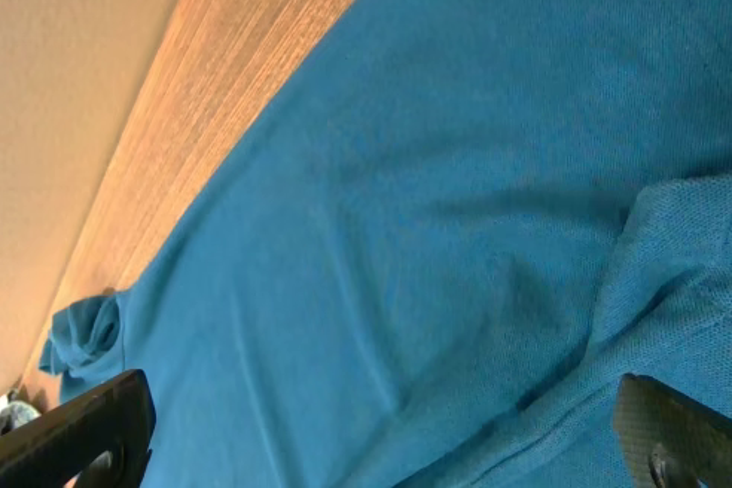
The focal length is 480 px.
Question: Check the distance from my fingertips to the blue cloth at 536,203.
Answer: It's 127 mm.

